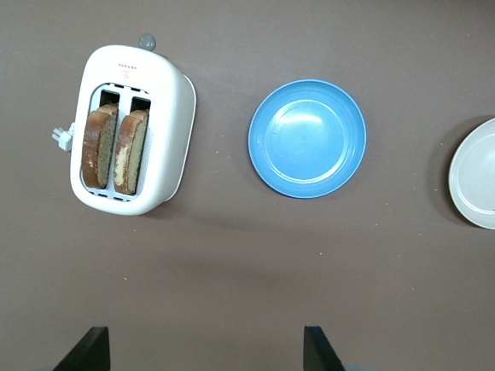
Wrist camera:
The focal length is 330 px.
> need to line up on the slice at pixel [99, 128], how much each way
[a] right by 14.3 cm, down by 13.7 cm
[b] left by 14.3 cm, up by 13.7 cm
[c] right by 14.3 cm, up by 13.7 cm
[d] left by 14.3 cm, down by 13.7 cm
b
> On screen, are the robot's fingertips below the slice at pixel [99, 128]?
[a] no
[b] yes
b
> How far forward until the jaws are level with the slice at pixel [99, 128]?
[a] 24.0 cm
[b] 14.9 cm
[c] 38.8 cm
a
